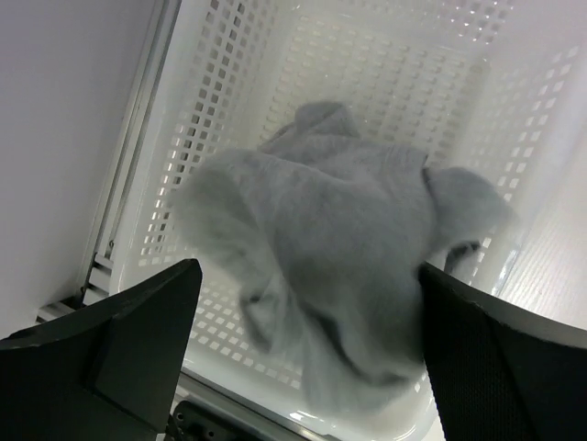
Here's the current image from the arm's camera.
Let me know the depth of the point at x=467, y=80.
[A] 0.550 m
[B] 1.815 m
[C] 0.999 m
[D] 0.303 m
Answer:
D
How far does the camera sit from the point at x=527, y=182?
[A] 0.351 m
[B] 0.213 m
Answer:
B
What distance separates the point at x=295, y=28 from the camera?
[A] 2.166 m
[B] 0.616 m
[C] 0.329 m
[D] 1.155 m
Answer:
C
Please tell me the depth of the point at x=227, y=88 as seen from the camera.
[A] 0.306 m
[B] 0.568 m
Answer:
A
